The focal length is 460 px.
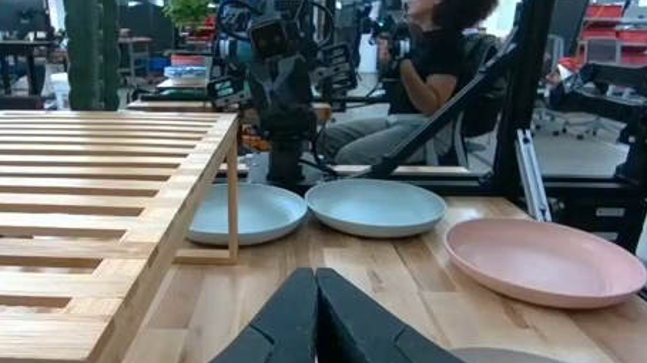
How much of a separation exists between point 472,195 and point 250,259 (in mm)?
429

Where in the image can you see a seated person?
(431,47)

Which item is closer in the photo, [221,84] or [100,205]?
[100,205]

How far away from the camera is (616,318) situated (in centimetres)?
46.0

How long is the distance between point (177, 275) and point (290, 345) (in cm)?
45.6

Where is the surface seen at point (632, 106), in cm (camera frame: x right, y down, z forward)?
(48.2, -11.7, 78.0)

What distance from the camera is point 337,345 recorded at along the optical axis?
7.9 centimetres

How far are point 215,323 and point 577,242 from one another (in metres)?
0.442

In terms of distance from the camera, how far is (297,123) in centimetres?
72.9

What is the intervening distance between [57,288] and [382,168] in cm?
66.2

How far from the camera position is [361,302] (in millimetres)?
85

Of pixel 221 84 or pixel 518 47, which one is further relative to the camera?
pixel 518 47

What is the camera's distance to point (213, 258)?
20.67 inches

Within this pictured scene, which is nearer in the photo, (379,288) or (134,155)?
(134,155)

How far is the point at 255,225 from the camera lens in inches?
23.84

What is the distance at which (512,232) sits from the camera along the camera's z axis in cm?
60.4

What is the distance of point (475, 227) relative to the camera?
0.603m

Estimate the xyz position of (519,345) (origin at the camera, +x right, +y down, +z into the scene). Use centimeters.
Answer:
(16.9, 14.2, 40.8)
